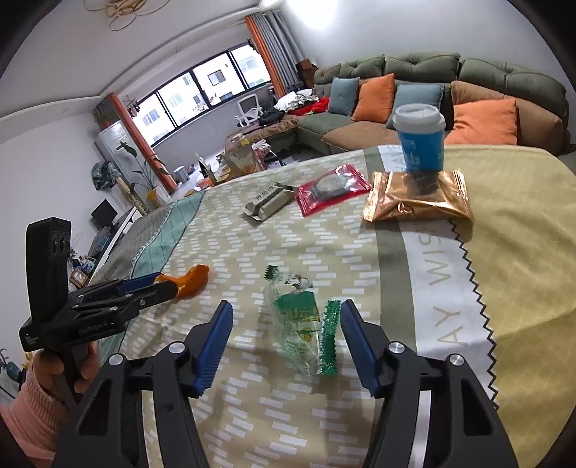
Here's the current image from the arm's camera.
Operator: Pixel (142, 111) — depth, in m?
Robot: The distance between the lens and pixel (142, 111) is 3.336 metres.
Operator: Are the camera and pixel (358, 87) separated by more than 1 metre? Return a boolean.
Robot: True
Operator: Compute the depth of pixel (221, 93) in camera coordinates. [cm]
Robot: Pixel (221, 93) is at a depth of 370.0 centimetres.
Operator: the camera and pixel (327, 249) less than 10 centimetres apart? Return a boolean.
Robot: False
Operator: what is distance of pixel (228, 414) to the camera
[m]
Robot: Pixel (228, 414) has a depth from the camera of 0.114 metres.
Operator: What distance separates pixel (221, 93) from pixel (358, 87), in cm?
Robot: The straight-line distance between pixel (221, 93) and pixel (358, 87) is 355.0 centimetres.
